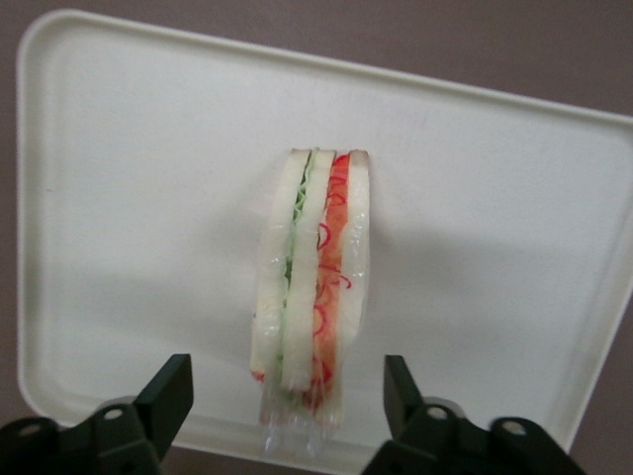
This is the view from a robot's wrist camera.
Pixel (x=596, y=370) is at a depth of 251 mm.
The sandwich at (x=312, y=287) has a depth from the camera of 170 mm.
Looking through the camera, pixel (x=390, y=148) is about 227 mm away.
